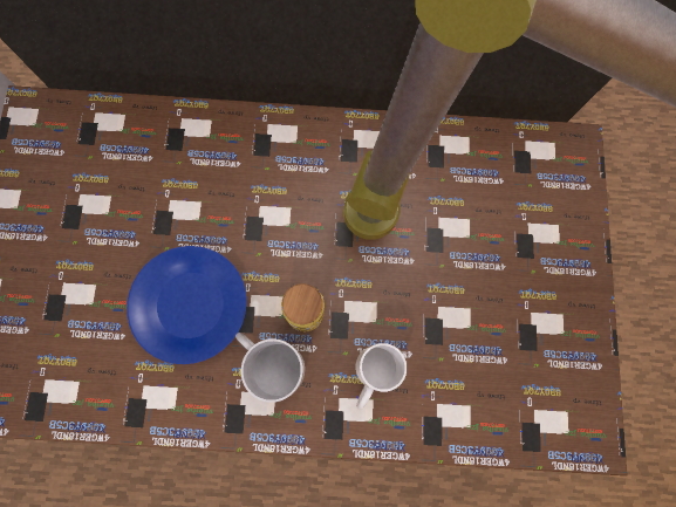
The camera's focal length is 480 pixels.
- Verify: the plate located at column 186, row 305 has smaller depth from the camera than the jar located at column 302, row 307. True or false?
- false
- Verify: the mug located at column 380, row 370 has smaller depth from the camera than the surface at column 277, row 460. True or false?
- true
- dist the plate located at column 186, row 305 to the jar located at column 302, row 307?
- 23.4 cm
